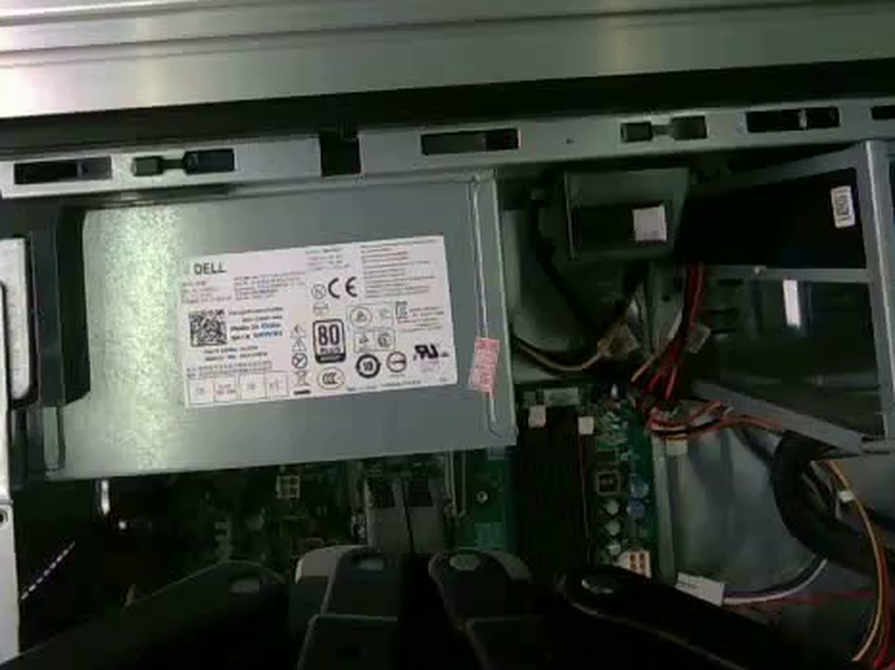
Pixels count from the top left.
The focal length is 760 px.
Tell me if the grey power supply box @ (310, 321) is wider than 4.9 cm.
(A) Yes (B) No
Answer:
A
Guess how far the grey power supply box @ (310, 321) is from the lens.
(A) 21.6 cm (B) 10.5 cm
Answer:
A
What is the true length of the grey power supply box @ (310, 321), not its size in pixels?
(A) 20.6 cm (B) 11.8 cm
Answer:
B
